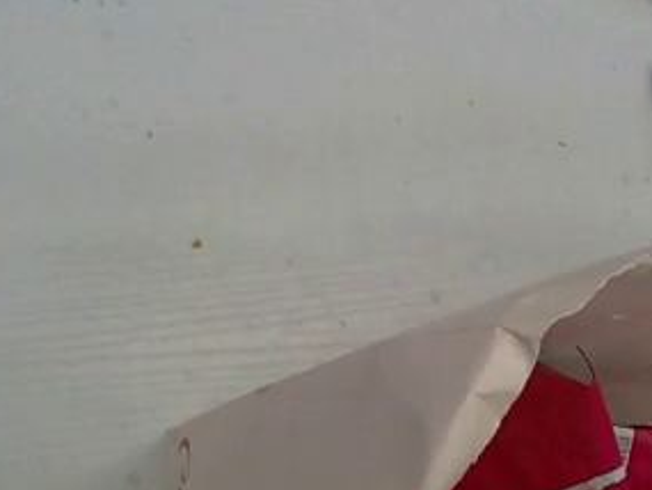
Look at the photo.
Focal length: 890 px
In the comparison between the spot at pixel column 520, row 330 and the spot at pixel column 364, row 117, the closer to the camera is the spot at pixel column 520, row 330.
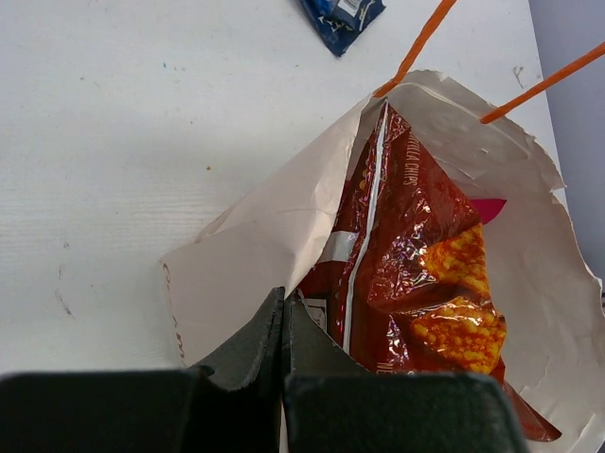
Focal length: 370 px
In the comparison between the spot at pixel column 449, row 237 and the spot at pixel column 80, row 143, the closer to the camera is the spot at pixel column 449, row 237.
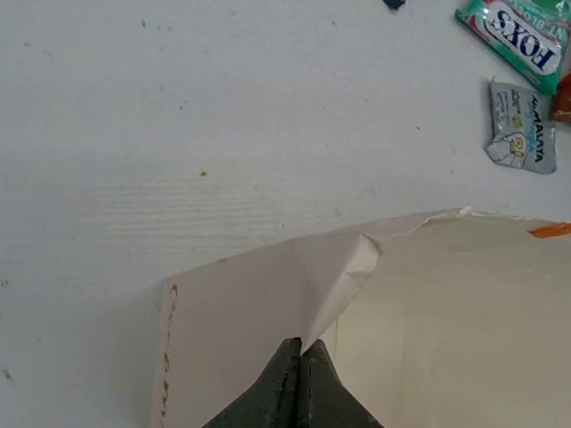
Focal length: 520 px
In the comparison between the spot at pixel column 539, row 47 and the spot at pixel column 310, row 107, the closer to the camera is the spot at pixel column 310, row 107.
